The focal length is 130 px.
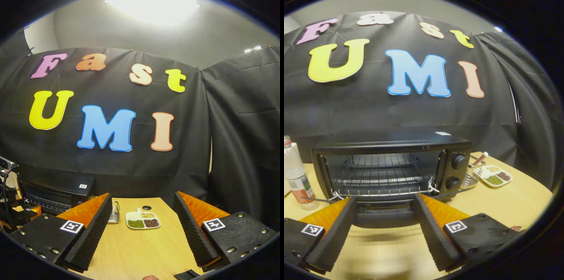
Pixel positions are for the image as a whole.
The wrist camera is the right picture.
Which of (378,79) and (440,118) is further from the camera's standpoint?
(440,118)

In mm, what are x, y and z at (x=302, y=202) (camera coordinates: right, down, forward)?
(-287, 193, 162)

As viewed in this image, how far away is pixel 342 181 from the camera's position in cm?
29.4

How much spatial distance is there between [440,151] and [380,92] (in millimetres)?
432

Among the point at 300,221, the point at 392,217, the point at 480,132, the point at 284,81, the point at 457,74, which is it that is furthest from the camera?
the point at 480,132

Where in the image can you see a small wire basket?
(471, 176)

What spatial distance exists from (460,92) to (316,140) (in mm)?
849

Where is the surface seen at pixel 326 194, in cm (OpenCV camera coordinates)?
(-22.0, 15.6, 20.1)

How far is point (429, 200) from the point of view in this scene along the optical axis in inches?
5.24

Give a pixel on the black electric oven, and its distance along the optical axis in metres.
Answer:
(388, 147), 0.219 metres

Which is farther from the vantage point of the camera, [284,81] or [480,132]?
[480,132]

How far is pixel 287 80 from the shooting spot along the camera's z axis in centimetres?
26.3

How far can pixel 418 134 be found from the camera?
331mm

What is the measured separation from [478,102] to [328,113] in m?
0.890

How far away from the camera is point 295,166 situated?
0.507 feet

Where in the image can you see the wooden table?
(505, 202)

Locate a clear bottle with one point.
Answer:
(295, 175)

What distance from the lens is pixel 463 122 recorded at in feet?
2.367

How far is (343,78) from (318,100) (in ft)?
0.561

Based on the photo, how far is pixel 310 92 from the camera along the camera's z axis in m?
0.352

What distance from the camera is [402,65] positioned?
53.5cm
